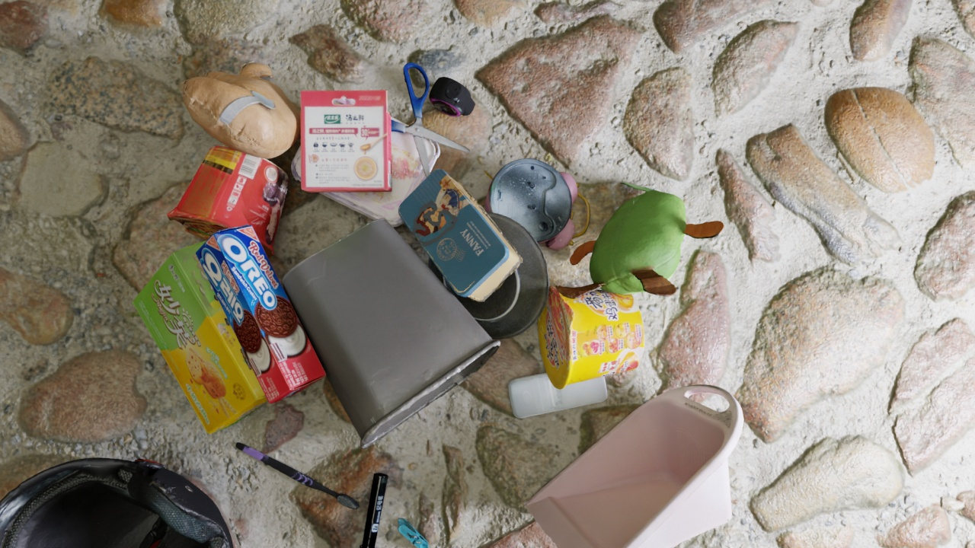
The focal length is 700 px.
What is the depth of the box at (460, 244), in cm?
88.5
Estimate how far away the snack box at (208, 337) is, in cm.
89.1
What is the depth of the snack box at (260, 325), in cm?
82.5
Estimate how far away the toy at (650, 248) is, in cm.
92.0
